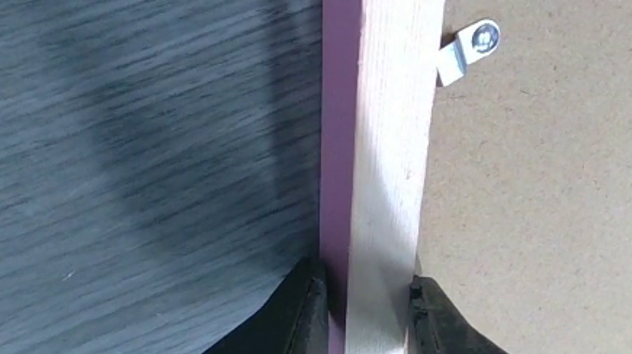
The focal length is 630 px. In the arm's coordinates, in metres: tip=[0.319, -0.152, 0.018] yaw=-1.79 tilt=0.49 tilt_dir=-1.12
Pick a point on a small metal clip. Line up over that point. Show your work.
Small metal clip: at (474, 45)
Where the gripper would land: (372, 284)
Gap right in the image ≈ 0.026 m
Gap up in the image ≈ 0.053 m
Image right, in the arm's axes = (cos(yaw), sin(yaw)) = (cos(-1.79), sin(-1.79)) = (-0.217, -0.976)
Image up, in the arm's axes = (-sin(yaw), cos(yaw)) = (0.976, -0.217)
Move = gap right · image right + gap up · image up = 0.026 · (-0.217, -0.976) + 0.053 · (0.976, -0.217) = (0.046, -0.037) m
Target = tip + move = (0.319, -0.152) + (0.046, -0.037) = (0.365, -0.189) m
Length of the move = √(0.046² + (-0.037)²) = 0.059 m
Lined up to begin with (within 0.02 m)? 0.059 ≥ 0.02, so no
